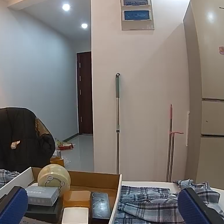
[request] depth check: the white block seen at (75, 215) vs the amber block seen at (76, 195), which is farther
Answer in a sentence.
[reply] Checking the white block seen at (75, 215) against the amber block seen at (76, 195), the farther from the camera turns out to be the amber block.
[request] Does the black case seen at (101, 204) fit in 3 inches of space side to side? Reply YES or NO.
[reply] YES
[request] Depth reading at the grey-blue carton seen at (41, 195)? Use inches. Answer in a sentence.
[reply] Measured from the camera, the grey-blue carton seen at (41, 195) is 11.9 inches away.
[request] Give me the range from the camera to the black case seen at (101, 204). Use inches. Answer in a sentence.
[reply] The black case seen at (101, 204) has a depth from the camera of 12.2 inches.
